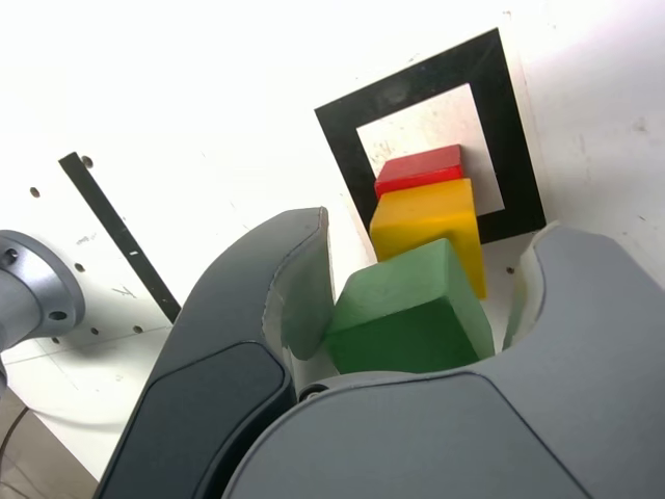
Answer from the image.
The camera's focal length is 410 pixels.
Are the camera and the spot at pixel x=628, y=135 more than 11 inches apart? No
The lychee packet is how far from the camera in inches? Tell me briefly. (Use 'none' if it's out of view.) none
depth from camera for the red cube
(in inches) Answer in a sentence. (Use 'none' if it's out of view.) The distance from the camera to the red cube is 7.6 inches.
Give a pixel on a narrow black strip, and its distance along the optical axis in inches. (Use 'none' if it's out of view.) x=114, y=234, 12.0 inches
